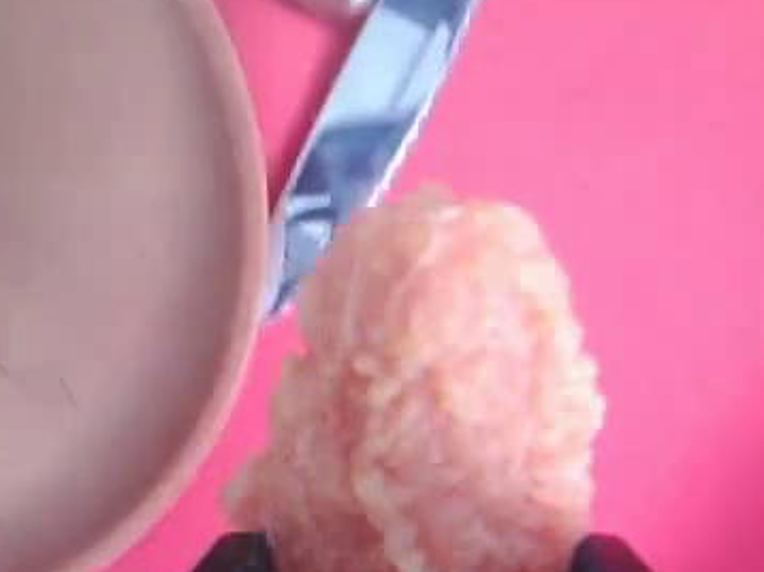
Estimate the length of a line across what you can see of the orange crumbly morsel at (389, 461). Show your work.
True size ≈ 3.5 cm
Endpoints: (270, 430), (589, 515)
Apparent size = √((589 - 270)² + (515 - 430)²) = 330 px
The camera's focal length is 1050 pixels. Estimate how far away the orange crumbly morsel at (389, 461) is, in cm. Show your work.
Distance = focal length × true size / apparent size = 1050 × 3.5 / 330 = 11.1 cm
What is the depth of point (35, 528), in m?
0.189
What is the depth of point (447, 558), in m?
0.107
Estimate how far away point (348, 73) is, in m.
0.184
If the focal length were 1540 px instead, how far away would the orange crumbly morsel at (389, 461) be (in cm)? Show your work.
Distance = focal length × true size / apparent size = 1540 × 3.5 / 330 = 16.3 cm
